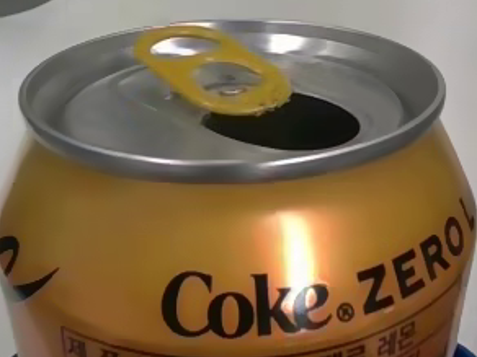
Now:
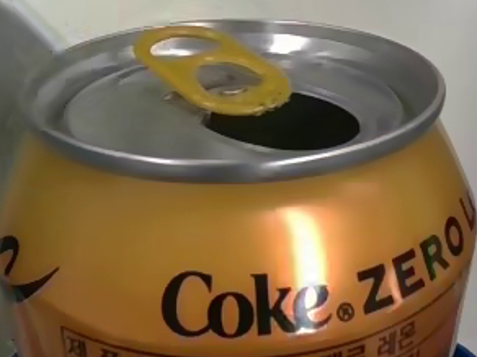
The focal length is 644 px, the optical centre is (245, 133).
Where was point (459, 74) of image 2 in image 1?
out of view
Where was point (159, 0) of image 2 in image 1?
out of view
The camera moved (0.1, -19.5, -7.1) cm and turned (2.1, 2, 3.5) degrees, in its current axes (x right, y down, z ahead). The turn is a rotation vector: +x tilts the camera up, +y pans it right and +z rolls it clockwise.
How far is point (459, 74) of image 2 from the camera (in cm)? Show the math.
Same point in image 1: out of view, so can't triangulate
Depth ≈ 53.5 cm
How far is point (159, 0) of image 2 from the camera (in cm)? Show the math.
Same point in image 1: out of view, so can't triangulate
Depth ≈ 50.7 cm
